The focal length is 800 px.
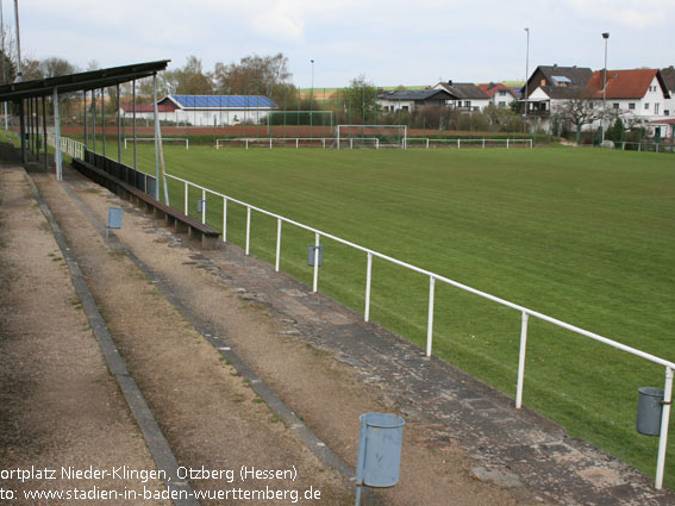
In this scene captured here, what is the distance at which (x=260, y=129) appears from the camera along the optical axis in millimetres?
65134

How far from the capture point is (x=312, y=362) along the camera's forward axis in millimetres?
8491

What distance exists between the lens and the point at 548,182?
107ft

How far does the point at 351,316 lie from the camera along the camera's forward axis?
34.9ft

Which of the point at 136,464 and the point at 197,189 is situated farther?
the point at 197,189

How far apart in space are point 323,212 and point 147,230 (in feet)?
22.0

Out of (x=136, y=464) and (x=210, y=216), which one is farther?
(x=210, y=216)

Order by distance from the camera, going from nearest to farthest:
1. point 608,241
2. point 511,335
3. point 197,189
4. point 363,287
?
point 511,335 → point 363,287 → point 608,241 → point 197,189

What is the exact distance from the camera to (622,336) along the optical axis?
34.6ft

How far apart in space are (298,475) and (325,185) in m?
24.7

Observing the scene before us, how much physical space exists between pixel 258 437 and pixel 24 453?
1740mm

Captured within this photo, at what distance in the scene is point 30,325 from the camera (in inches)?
362

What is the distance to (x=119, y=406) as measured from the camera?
687 cm

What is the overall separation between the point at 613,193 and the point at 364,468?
1032 inches

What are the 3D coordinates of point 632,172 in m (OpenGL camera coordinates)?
(14.48, 3.97, -38.91)

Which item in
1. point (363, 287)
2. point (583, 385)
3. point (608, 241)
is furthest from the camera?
point (608, 241)

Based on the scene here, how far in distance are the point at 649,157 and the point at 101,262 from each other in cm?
4509

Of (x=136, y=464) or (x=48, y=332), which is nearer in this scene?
(x=136, y=464)

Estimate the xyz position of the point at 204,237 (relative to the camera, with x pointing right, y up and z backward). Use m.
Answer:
(-2.51, 0.29, -15.12)

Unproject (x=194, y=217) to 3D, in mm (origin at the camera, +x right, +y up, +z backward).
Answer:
(-3611, 903, -20277)

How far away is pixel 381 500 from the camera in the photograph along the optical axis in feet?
17.7

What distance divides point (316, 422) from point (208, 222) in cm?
1327

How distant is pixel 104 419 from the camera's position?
6581mm
